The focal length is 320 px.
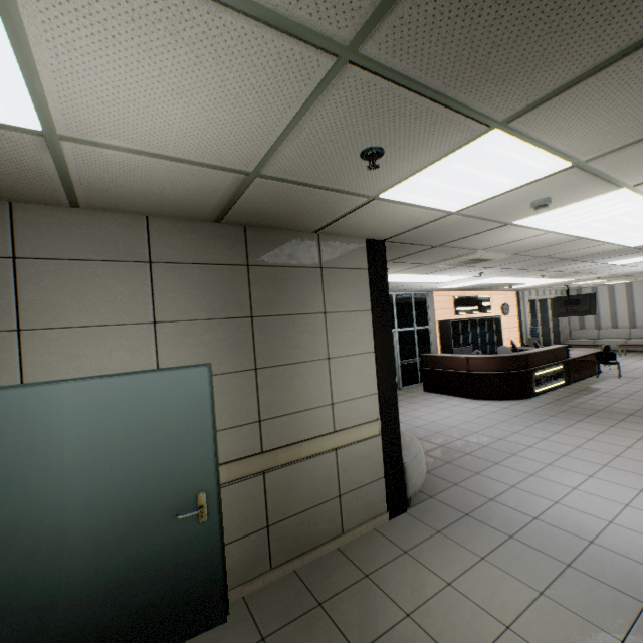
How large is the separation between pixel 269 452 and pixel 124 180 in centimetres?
244

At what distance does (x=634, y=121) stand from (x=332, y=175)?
1700 mm

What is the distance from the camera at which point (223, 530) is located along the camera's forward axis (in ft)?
8.60

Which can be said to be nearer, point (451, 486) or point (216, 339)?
point (216, 339)

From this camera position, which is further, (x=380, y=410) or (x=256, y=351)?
(x=380, y=410)

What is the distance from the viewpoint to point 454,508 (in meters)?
3.85

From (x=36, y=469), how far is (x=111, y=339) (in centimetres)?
93

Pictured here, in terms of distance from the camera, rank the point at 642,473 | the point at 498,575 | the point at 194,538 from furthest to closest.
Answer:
the point at 642,473, the point at 498,575, the point at 194,538

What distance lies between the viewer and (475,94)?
1464mm

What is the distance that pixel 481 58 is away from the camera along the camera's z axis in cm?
126

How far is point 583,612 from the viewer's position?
7.94 ft

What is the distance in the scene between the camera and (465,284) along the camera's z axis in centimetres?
1021

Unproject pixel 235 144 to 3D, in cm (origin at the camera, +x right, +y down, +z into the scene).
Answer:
(-45, -94, 170)

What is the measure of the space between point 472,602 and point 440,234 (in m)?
3.54

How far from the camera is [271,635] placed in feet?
7.97

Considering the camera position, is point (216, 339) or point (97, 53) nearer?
point (97, 53)

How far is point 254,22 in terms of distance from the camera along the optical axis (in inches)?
41.0

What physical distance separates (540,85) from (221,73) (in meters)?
1.38

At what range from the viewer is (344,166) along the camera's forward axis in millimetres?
2025

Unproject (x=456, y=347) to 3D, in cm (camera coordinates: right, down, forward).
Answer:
(488, 93, 1162)

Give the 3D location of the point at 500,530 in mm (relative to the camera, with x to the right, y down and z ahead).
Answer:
(1896, 2214, 3398)

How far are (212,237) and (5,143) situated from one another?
1436 mm

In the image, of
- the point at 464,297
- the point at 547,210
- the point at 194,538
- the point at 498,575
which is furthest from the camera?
the point at 464,297
